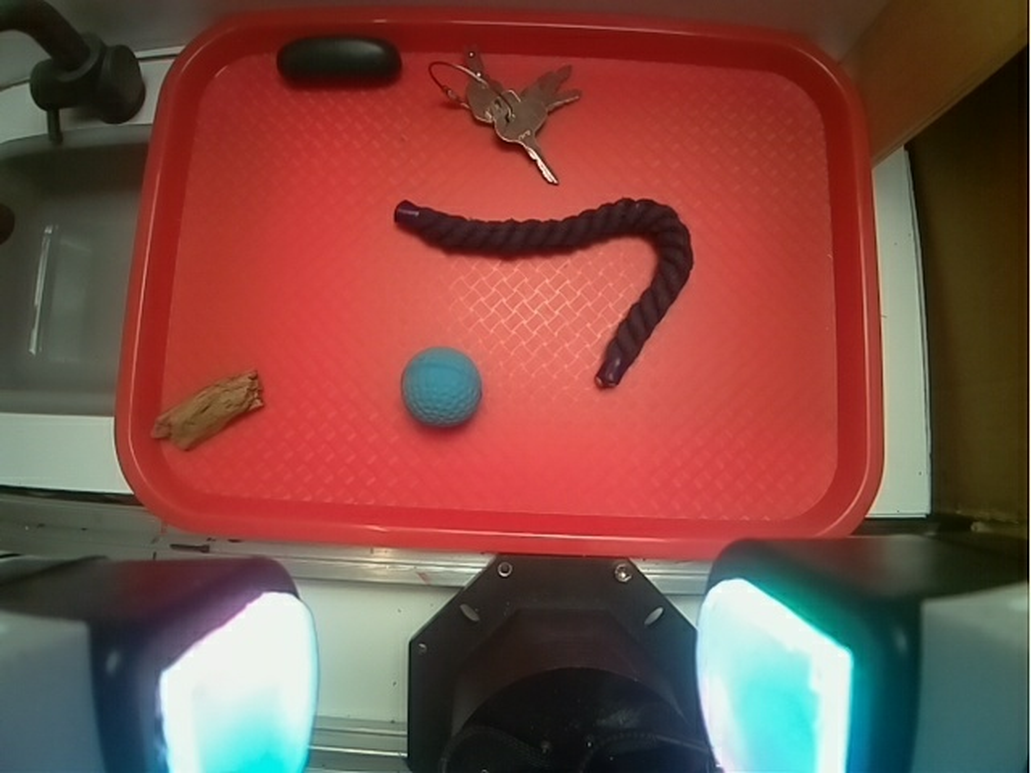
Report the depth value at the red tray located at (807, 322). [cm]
Its depth is about 30.2 centimetres.

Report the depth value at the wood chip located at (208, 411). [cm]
Its depth is about 29.4 centimetres.

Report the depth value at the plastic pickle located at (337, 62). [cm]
Its depth is about 30.8 centimetres.

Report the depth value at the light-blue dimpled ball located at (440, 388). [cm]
Its depth is about 27.7 centimetres.

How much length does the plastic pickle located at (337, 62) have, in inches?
Around 3.0 inches long.

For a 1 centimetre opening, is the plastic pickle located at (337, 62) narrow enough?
nope

